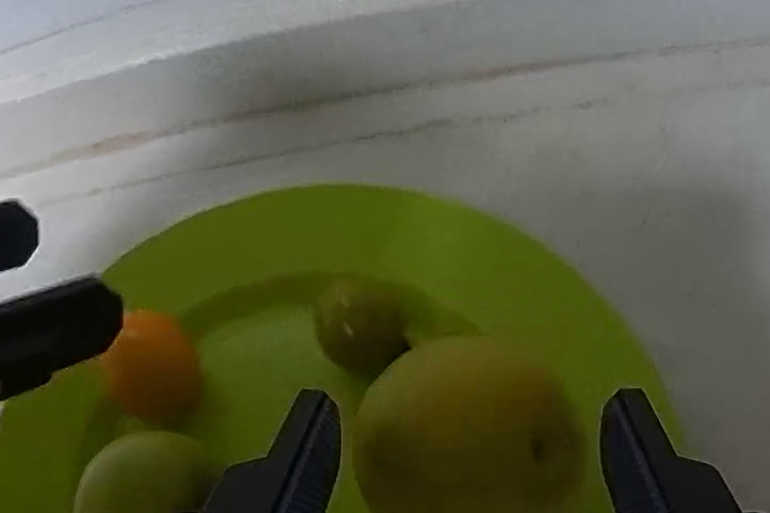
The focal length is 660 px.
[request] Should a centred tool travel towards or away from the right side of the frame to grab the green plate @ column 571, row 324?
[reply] towards
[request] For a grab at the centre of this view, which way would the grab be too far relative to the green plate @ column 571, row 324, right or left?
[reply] left
